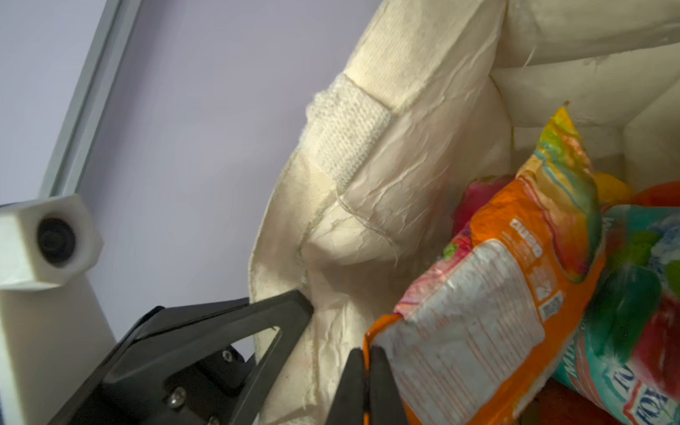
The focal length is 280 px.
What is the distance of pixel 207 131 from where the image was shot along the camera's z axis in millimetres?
461

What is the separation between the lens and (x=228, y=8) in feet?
1.492

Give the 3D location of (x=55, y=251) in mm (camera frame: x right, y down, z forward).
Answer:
(-113, 14, 124)

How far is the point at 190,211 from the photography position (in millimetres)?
466

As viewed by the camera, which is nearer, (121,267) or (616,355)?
(616,355)

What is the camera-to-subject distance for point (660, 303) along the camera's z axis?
0.114 metres

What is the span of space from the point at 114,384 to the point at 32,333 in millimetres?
34

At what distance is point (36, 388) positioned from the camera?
0.118 meters

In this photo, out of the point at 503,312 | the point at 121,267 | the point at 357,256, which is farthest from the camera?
the point at 121,267

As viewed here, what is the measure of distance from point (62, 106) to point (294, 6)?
1.231 feet

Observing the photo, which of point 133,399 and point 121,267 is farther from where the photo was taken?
point 121,267

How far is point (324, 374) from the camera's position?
15.0 cm

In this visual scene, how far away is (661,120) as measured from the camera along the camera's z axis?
202mm

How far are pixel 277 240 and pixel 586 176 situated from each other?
141mm

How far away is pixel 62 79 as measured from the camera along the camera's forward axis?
36.8cm

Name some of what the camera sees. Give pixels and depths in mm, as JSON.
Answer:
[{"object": "orange packet", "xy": [471, 338], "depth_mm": 95}]

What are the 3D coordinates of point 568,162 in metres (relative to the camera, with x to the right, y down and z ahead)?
(0.096, -0.019, 0.108)

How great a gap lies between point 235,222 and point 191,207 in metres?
0.070
